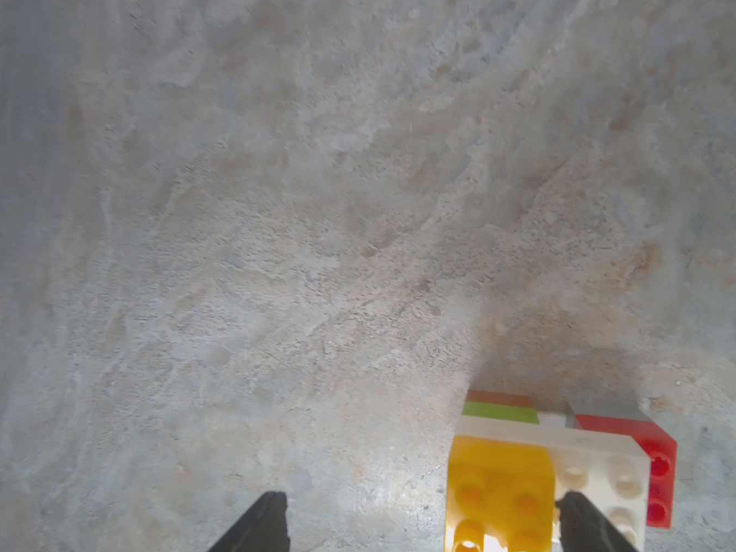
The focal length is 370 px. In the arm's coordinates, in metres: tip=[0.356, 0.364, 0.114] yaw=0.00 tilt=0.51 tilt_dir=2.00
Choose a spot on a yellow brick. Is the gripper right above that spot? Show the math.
Yellow brick: pixel (497, 495)
Where the gripper would land: (442, 460)
Offset right in the picture ≈ 0.018 m
Offset up in the picture ≈ -0.008 m
Picture right, in the arm's axes = (cos(yaw), sin(yaw)) = (cos(0.00), sin(0.00)) = (1.000, 0.000)
Picture up, in the arm's axes = (-sin(yaw), cos(yaw)) = (0.000, 1.000)
Move = offset right × picture right + offset up × picture up = 0.018 × (1.000, 0.000) + (-0.008) × (0.000, 1.000) = (0.018, -0.008) m
Target = tip + move = (0.356, 0.364) + (0.018, -0.008) = (0.374, 0.356) m
Distance to move = √(0.018² + (-0.008)²) = 0.01970 m
Lined up (within 0.02 m)? 0.01970 < 0.02, so yes
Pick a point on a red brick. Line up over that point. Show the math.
Red brick: pixel (659, 461)
Where the gripper would land: (442, 460)
Offset right in the picture ≈ 0.076 m
Offset up in the picture ≈ -0.006 m
Picture right, in the arm's axes = (cos(yaw), sin(yaw)) = (cos(0.00), sin(0.00)) = (1.000, 0.000)
Picture up, in the arm's axes = (-sin(yaw), cos(yaw)) = (0.000, 1.000)
Move = offset right × picture right + offset up × picture up = 0.076 × (1.000, 0.000) + (-0.006) × (0.000, 1.000) = (0.076, -0.006) m
Target = tip + move = (0.356, 0.364) + (0.076, -0.006) = (0.432, 0.358) m
Distance to move = √(0.076² + (-0.006)²) = 0.076 m
Lined up already (within 0.02 m)? 0.076 ≥ 0.02, so no
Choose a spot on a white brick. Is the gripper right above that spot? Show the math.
White brick: pixel (608, 472)
Where the gripper would land: (442, 460)
Offset right in the picture ≈ 0.053 m
Offset up in the picture ≈ -0.003 m
Picture right, in the arm's axes = (cos(yaw), sin(yaw)) = (cos(0.00), sin(0.00)) = (1.000, 0.000)
Picture up, in the arm's axes = (-sin(yaw), cos(yaw)) = (0.000, 1.000)
Move = offset right × picture right + offset up × picture up = 0.053 × (1.000, 0.000) + (-0.003) × (0.000, 1.000) = (0.053, -0.003) m
Target = tip + move = (0.356, 0.364) + (0.053, -0.003) = (0.409, 0.361) m
Distance to move = √(0.053² + (-0.003)²) = 0.053 m
Lined up (within 0.02 m)? 0.053 ≥ 0.02, so no
